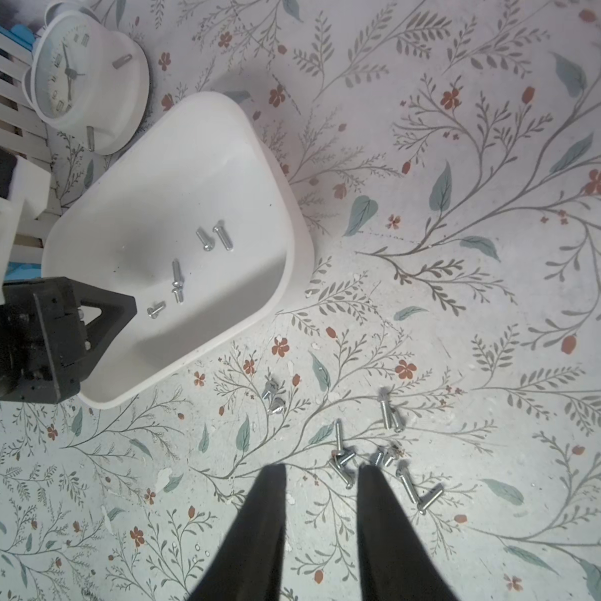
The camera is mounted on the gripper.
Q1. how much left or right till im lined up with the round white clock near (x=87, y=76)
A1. 0.212m to the left

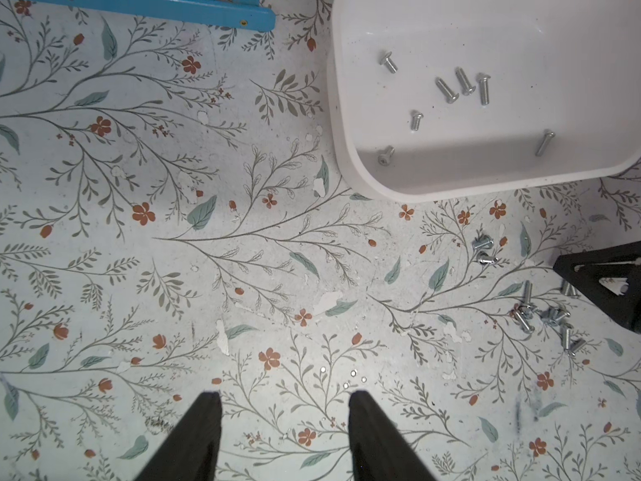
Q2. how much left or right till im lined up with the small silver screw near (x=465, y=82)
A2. 0.158m to the right

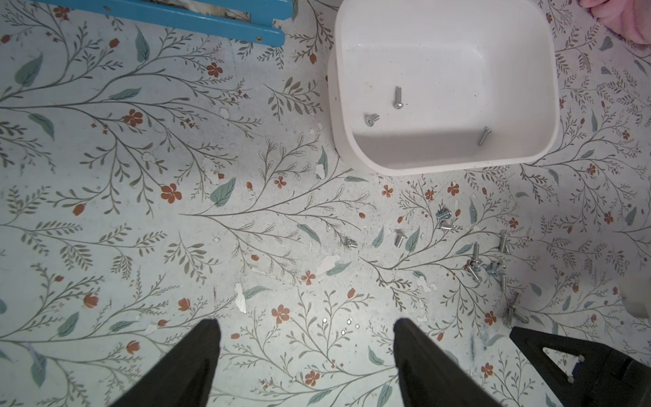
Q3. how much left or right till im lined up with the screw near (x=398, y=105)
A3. 0.102m to the right

